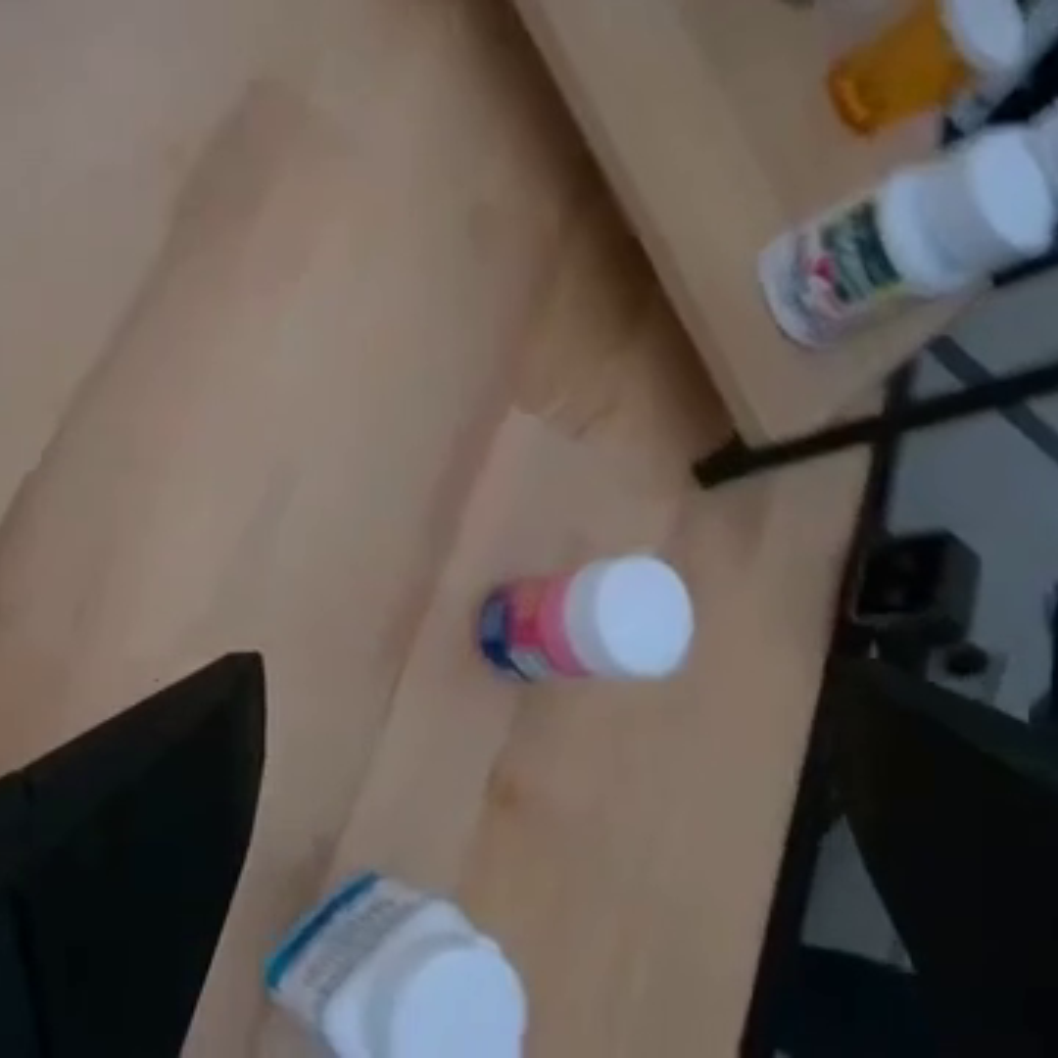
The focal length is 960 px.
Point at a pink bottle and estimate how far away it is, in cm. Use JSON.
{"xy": [583, 624], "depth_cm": 29.8}
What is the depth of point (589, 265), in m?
0.409
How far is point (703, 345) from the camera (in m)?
0.380
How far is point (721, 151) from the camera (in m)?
0.394
